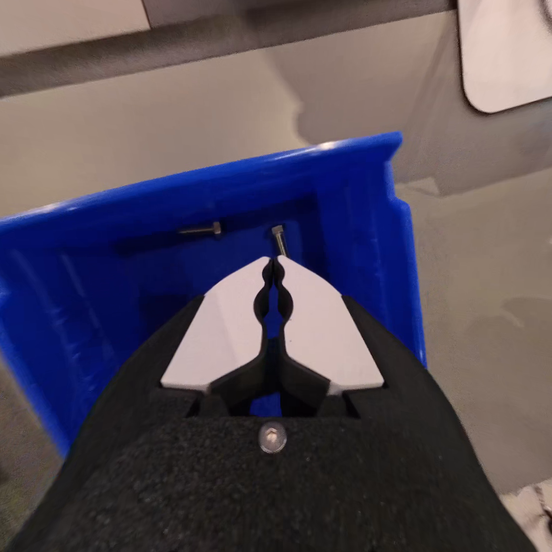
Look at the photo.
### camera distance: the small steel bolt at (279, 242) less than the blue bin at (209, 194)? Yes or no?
No.

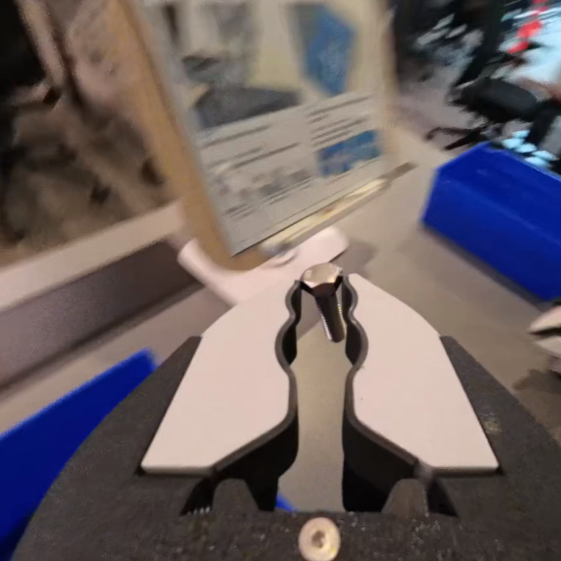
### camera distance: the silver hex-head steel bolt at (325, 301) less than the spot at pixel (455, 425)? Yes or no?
No.

